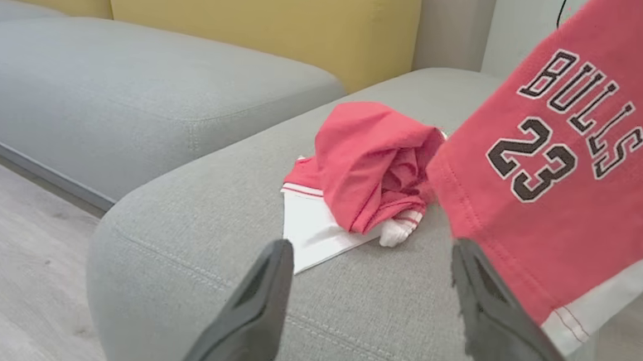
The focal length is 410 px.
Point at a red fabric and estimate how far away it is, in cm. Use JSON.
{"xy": [375, 147], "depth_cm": 39.1}
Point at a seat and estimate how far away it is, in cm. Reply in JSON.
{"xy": [99, 98], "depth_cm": 79.4}
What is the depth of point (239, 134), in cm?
80.4
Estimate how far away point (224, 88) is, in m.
0.834
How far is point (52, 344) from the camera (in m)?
0.670
